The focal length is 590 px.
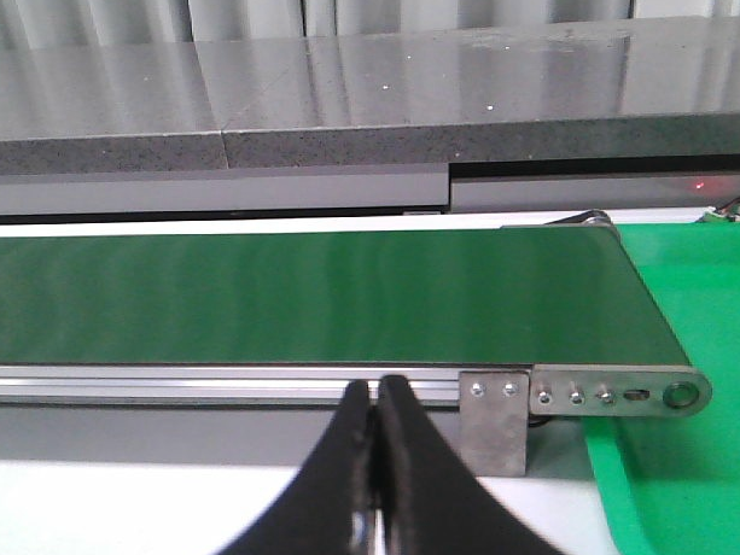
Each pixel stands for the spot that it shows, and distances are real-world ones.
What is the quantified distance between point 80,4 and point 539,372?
119.6 centimetres

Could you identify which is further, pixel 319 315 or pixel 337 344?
pixel 319 315

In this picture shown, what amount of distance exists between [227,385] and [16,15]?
1189 millimetres

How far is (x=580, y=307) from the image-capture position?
330 millimetres

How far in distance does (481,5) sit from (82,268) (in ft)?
2.968

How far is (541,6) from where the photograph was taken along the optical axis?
3.438 ft

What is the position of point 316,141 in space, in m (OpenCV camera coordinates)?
(-0.052, -0.133, 0.580)

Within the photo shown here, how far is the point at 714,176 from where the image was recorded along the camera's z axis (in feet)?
1.891

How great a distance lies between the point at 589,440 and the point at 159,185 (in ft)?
1.666

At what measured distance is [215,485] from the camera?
33.1 centimetres

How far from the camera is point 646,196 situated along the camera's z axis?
594mm

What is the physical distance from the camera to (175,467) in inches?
13.53

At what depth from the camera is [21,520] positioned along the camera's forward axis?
1.045 ft

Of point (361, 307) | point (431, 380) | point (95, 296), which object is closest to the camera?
point (431, 380)

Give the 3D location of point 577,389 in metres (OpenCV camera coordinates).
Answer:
(0.099, 0.053, 0.286)

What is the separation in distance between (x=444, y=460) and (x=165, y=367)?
0.256 metres

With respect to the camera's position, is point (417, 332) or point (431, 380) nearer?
point (431, 380)

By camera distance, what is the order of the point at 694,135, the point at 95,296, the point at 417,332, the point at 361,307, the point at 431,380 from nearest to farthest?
the point at 431,380 < the point at 417,332 < the point at 361,307 < the point at 95,296 < the point at 694,135

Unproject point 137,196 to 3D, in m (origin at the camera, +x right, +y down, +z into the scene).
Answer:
(-0.252, -0.088, 0.646)

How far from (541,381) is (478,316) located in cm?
5.4

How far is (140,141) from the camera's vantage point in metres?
0.600

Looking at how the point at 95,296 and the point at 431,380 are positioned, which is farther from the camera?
the point at 95,296

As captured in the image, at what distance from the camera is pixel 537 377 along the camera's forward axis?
0.941 ft
